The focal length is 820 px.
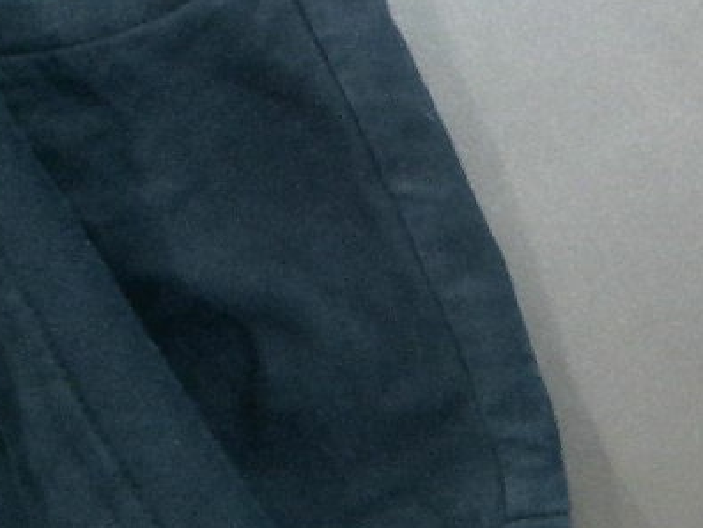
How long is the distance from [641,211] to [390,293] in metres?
0.054

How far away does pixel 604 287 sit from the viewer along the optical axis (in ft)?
0.538

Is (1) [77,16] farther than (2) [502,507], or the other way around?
(1) [77,16]

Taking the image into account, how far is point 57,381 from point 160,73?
0.069 m

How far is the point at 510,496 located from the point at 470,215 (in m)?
0.056

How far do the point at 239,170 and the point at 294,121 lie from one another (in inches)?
0.63

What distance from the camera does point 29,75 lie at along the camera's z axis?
188mm

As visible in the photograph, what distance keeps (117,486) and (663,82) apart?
0.440 ft

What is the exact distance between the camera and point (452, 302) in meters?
0.165

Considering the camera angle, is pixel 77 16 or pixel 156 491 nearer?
pixel 156 491

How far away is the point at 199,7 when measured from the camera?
17.7cm

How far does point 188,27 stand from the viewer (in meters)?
0.178

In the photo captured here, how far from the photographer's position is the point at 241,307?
17.4 cm

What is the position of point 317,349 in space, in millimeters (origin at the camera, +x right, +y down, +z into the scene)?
(-7, 18, 170)

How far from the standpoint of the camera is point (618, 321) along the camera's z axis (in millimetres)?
163

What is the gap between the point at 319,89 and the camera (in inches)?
6.76

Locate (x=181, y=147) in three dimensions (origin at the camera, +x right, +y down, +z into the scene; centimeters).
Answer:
(-3.7, -2.5, 17.9)

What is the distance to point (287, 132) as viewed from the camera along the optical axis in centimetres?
17.4

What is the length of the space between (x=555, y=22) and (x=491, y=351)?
0.071 metres

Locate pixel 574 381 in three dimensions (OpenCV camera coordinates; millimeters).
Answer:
(45, 24, 164)
